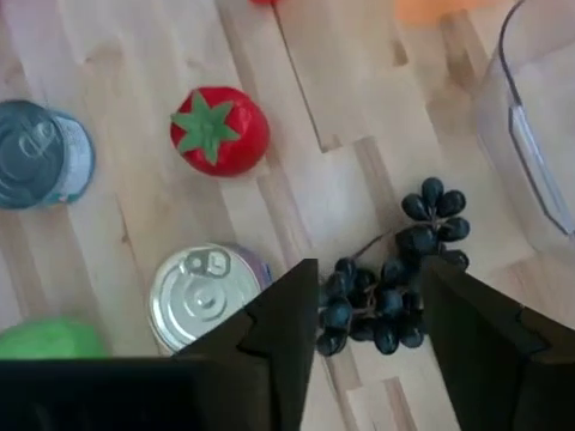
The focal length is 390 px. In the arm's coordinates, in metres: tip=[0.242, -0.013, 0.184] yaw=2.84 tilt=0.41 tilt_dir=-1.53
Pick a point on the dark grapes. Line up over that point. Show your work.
Dark grapes: pixel (381, 297)
Where the gripper would land: (390, 243)
Error right in the picture: about -0.005 m
Error up in the picture: about -0.034 m
Picture right, in the arm's axes = (cos(yaw), sin(yaw)) = (cos(2.84), sin(2.84)) = (-0.955, 0.297)
Picture up, in the arm's axes = (-sin(yaw), cos(yaw)) = (-0.297, -0.955)
Move = error right * picture right + error up * picture up = -0.005 * (-0.955, 0.297) + (-0.034) * (-0.297, -0.955) = (0.015, 0.031) m
Target = tip + move = (0.242, -0.013) + (0.015, 0.031) = (0.257, 0.018) m
Length of the move = sqrt(0.015^2 + 0.031^2) = 0.034 m
Lined up before moving (within 0.02 m)? 0.034 >= 0.02, so no
